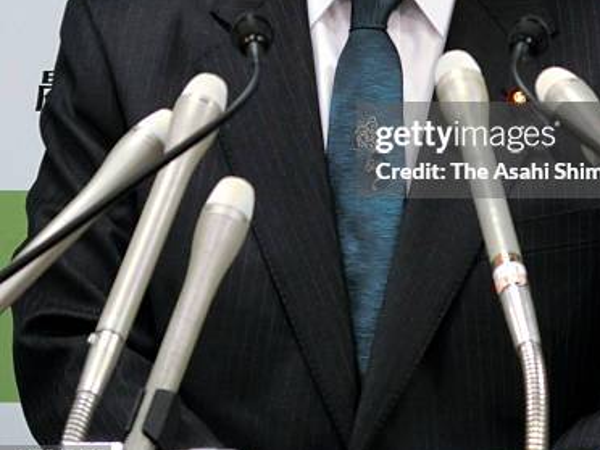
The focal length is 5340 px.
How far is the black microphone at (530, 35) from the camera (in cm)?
319.9
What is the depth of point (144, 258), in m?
3.090
